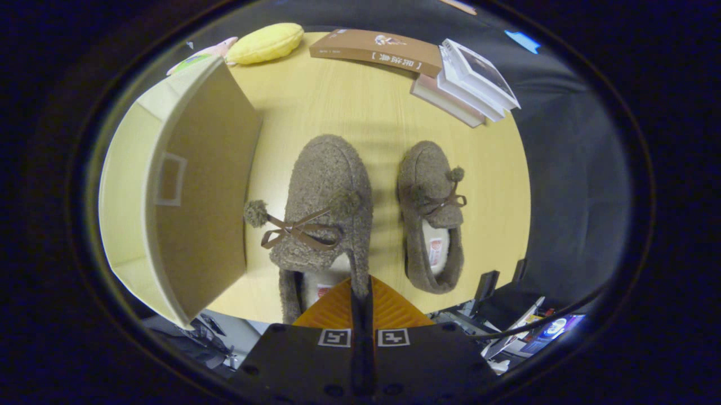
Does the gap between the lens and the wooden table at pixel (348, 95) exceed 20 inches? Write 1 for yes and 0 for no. 0
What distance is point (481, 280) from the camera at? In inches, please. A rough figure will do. 12 inches from the camera.
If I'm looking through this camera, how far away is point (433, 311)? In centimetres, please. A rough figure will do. It's roughly 28 centimetres from the lens.
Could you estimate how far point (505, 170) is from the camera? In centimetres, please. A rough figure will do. Around 35 centimetres.
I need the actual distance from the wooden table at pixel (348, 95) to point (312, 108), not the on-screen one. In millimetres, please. About 70 millimetres.
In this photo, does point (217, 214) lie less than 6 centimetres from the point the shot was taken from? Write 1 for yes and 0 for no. 0
